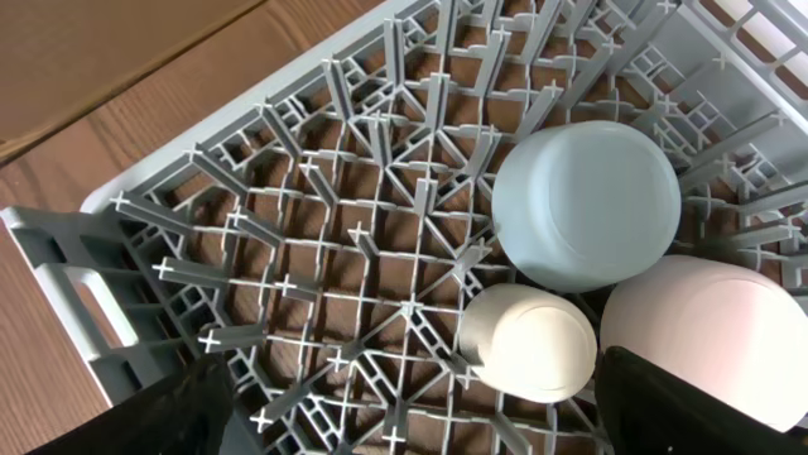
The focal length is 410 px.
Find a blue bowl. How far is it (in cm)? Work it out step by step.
Pixel: (587, 201)
Edge pixels: (570, 123), (602, 286)
Size in the image = √((602 − 570)² + (286 − 123)²) = 166 px
Physical size ≈ 10.3 cm
Distance = focal length × physical size ÷ size in the image = 410 × 10.3 ÷ 166 = 25.4 cm
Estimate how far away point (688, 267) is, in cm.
25.3
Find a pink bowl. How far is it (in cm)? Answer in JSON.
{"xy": [713, 335], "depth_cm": 23.4}
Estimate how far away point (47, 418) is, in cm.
31.4
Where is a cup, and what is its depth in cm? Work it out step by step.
Pixel: (530, 344)
Edge pixels: (512, 394), (543, 291)
Size in the image = √((543 − 512)² + (394 − 291)²) = 108 px
Physical size ≈ 5.9 cm
Distance = focal length × physical size ÷ size in the image = 410 × 5.9 ÷ 108 = 22.4 cm
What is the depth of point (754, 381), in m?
0.230
